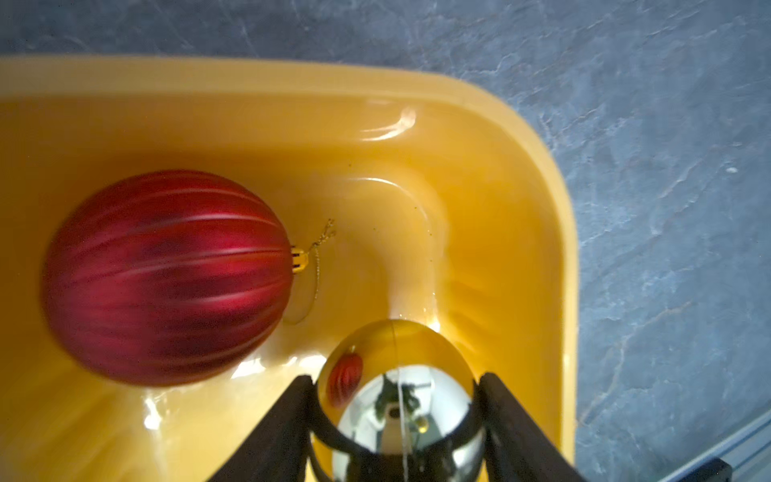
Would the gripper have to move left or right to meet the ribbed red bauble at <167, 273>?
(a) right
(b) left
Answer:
(b)
